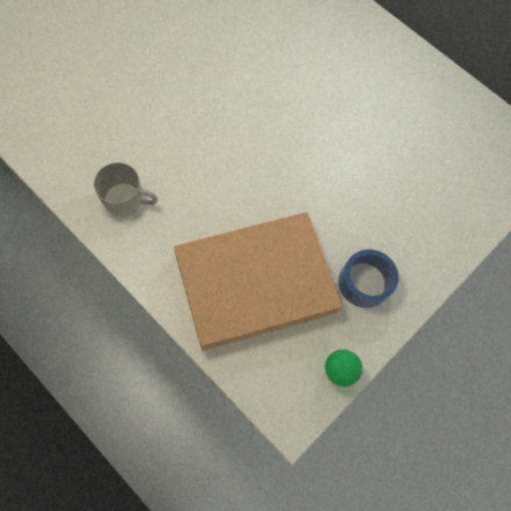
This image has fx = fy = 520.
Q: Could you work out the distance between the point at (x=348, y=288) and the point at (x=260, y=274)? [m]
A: ~0.155 meters.
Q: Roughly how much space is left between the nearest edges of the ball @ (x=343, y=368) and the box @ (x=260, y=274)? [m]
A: ~0.066 meters.
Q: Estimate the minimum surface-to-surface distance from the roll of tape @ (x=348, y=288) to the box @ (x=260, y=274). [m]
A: ~0.021 meters.
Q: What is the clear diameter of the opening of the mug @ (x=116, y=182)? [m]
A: ~0.079 meters.
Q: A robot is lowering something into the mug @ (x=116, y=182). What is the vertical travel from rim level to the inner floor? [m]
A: ~0.070 meters.
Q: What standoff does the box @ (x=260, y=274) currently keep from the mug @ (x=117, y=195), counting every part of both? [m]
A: ~0.097 meters.
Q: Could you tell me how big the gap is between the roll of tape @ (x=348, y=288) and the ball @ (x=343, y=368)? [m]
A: ~0.091 meters.
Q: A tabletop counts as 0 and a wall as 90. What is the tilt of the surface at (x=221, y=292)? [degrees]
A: ~0 degrees.
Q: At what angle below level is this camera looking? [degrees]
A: ~69 degrees.
